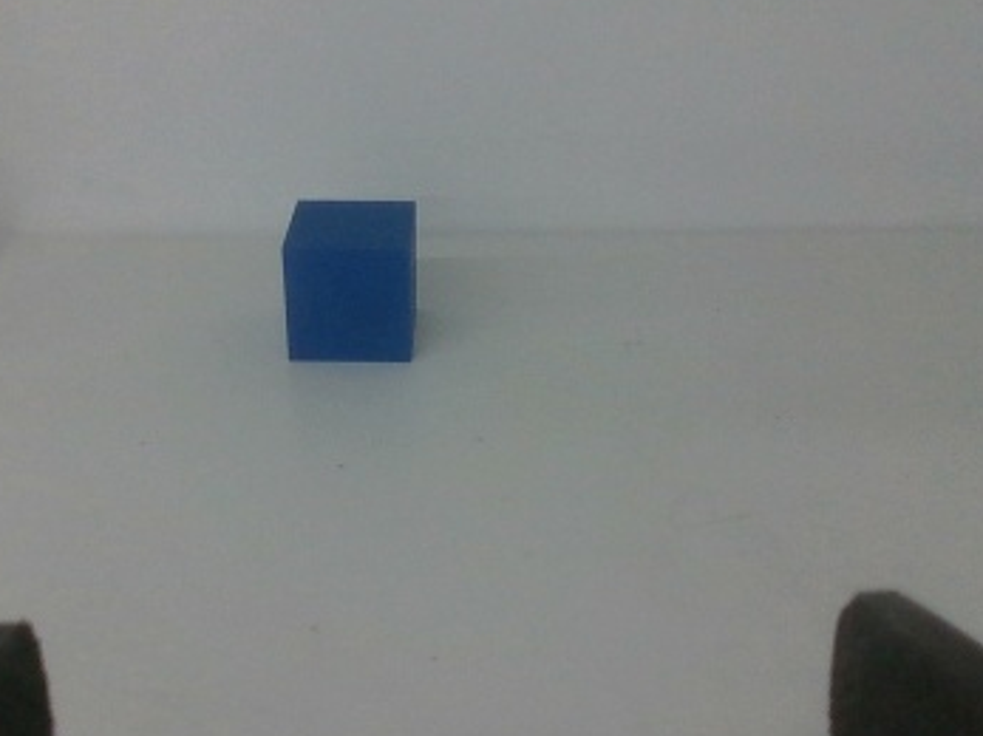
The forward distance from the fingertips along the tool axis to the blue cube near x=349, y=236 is 40 cm.
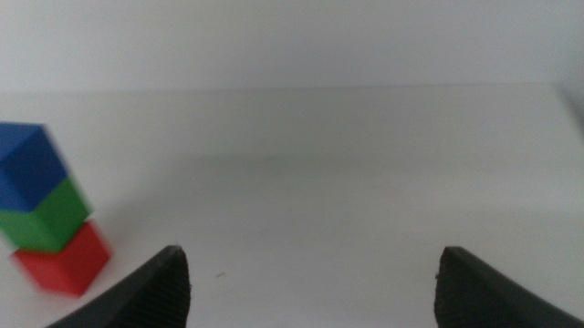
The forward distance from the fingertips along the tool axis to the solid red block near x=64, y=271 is 21 cm.
